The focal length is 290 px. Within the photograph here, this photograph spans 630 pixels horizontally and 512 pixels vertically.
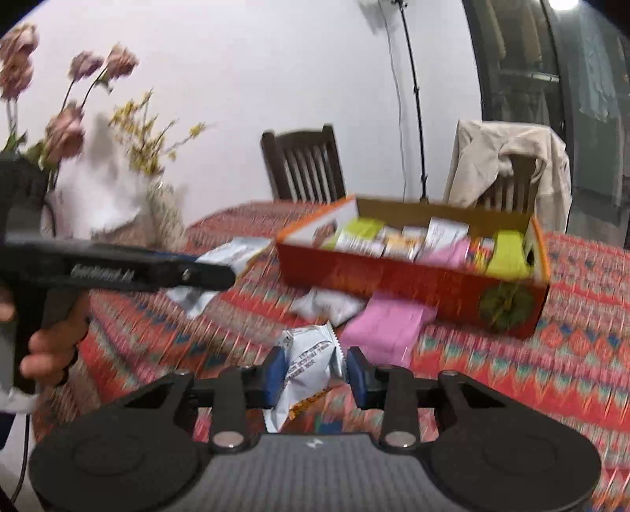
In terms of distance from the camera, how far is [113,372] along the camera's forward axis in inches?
10.90

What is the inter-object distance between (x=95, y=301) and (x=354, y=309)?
1.612 ft

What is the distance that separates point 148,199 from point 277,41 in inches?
31.89

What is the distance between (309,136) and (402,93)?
0.843 m

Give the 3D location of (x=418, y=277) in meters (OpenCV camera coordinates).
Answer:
(0.101, -0.006, 0.277)

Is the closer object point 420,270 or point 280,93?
point 420,270

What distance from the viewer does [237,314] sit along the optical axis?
0.355 meters

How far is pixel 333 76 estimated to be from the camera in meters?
1.084

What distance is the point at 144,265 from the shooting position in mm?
152

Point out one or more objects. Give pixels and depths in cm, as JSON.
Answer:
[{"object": "puffy white packet", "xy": [311, 358], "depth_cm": 13.5}, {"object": "crumpled white packet", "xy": [326, 305], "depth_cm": 31.3}, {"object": "pink packet", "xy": [387, 327], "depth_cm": 26.6}, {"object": "dark wooden chair", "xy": [303, 166], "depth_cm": 105.8}]

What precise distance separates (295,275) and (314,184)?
2.745 feet

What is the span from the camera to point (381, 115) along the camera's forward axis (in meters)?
1.419

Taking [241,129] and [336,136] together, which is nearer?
[241,129]

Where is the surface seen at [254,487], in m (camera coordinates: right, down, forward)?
(-0.011, 0.036, 0.042)

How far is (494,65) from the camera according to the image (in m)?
1.404

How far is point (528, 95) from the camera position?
1427 mm

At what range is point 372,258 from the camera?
29.8 cm

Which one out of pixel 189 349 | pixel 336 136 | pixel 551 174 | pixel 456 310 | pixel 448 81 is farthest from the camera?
pixel 448 81
